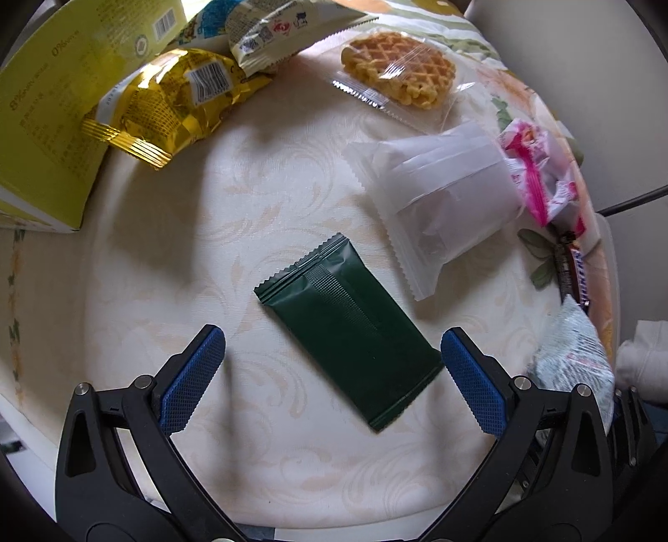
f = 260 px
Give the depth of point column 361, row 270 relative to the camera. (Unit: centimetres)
It's about 13.4cm away.
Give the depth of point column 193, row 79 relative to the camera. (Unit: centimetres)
It's about 10.8cm away.
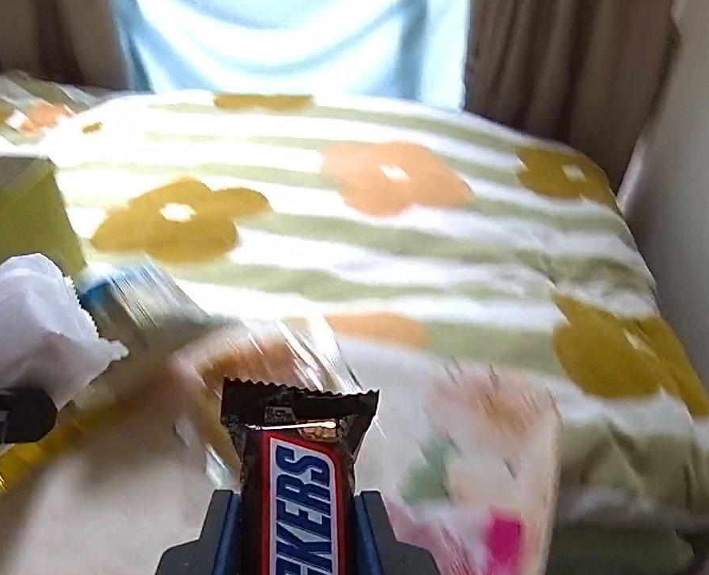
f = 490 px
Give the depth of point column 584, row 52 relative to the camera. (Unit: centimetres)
It's about 110.4cm away.
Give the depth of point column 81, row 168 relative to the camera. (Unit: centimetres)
It's about 93.5cm away.
